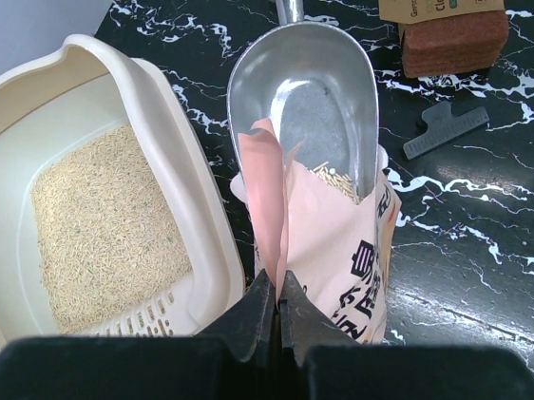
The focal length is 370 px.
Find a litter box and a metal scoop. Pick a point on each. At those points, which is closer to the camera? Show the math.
Litter box: pixel (64, 99), depth ≈ 44.6 cm
Metal scoop: pixel (304, 76), depth ≈ 20.9 cm
Comparison: 20.9 < 44.6
Closer: metal scoop
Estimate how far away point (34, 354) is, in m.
0.033
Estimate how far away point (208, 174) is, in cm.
37.4
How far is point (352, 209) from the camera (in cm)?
19.3
